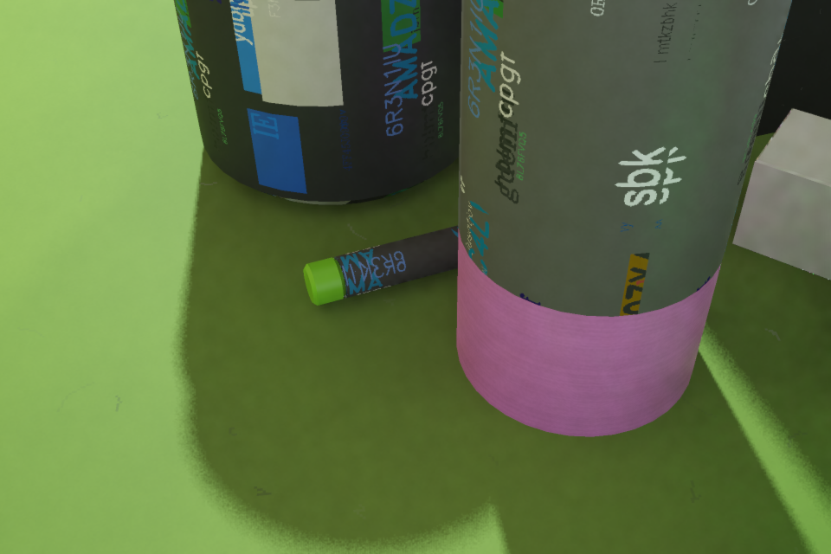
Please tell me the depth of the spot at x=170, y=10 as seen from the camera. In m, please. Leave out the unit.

0.382

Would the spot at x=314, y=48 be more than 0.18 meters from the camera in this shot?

Yes

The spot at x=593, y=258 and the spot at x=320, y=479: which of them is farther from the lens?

spot at x=320, y=479

